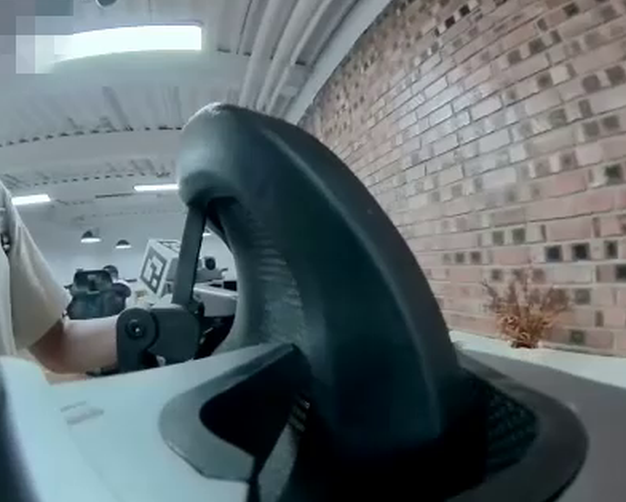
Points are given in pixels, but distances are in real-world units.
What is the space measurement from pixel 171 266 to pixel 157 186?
438.4 centimetres

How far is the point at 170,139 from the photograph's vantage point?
313.0cm

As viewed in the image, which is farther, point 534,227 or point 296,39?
point 296,39

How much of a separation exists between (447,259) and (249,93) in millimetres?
2183

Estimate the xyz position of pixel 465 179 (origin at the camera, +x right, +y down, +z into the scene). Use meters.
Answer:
(0.510, -0.239, 0.683)

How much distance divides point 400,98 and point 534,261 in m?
0.877

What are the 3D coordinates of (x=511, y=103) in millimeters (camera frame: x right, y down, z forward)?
(566, -436, 473)

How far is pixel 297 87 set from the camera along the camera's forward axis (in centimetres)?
203.9

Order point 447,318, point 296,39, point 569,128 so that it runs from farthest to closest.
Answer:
point 296,39 > point 447,318 > point 569,128

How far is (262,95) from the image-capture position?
1970 millimetres

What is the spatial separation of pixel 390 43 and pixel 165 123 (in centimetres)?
322.1

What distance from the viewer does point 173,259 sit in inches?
11.70

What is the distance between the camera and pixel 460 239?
73.8 centimetres

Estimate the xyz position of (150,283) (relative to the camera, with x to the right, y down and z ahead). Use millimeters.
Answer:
(-226, 48, 320)

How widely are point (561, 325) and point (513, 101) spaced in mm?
675

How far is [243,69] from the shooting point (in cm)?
191.8

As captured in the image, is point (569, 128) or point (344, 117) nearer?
point (569, 128)

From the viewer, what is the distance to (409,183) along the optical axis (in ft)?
3.090

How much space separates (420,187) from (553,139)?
1.725 ft

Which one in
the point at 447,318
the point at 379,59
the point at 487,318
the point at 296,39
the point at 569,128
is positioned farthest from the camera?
the point at 296,39

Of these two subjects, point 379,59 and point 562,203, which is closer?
point 562,203

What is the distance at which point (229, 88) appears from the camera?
7.856ft

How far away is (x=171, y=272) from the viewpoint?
298 mm
